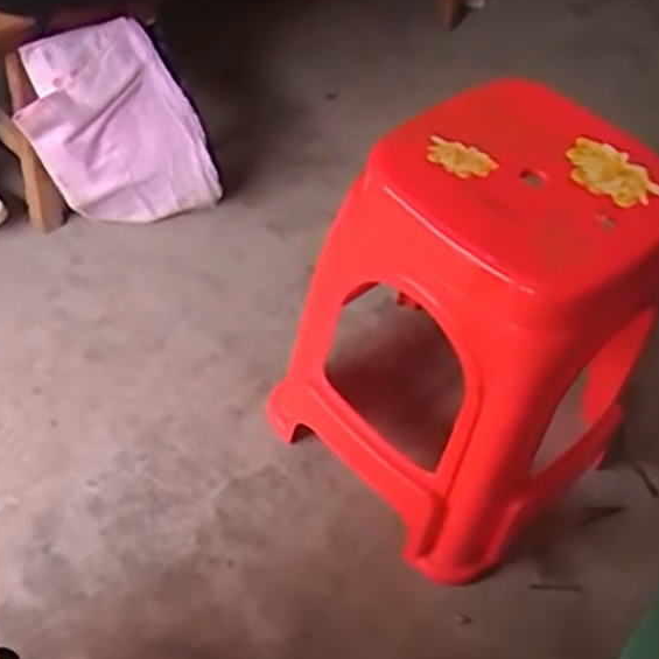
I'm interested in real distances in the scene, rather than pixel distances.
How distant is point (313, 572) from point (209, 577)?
0.132 metres

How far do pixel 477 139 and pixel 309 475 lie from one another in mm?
502

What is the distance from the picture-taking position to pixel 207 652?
99.3cm

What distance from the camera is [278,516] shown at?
111.3 cm

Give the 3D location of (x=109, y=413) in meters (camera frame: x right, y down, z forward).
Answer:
(-0.310, 0.118, 1.200)

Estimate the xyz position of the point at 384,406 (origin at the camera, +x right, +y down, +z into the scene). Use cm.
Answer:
(8.6, 12.2, 135.9)

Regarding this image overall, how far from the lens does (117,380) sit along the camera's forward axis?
1.253 metres

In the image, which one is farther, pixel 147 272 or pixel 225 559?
pixel 147 272

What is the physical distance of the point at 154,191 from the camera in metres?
1.412

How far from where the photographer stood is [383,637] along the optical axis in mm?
1037

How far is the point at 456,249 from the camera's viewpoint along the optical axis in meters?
0.825

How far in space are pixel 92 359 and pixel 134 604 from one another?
0.378 meters

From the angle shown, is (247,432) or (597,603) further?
(247,432)

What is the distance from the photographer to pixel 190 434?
118.5 centimetres

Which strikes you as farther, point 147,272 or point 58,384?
point 147,272

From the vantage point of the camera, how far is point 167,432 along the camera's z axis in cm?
118.7

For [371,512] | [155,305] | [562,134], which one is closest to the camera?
[562,134]

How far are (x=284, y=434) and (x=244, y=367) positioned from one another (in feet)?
0.427

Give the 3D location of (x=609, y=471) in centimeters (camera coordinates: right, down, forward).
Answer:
(38.3, 19.5, 118.1)

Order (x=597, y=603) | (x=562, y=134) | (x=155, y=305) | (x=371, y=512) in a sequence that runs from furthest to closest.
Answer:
(x=155, y=305) → (x=371, y=512) → (x=597, y=603) → (x=562, y=134)

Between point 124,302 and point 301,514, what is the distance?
459mm

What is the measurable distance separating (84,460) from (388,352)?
0.486 m

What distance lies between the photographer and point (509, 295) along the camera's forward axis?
800 mm
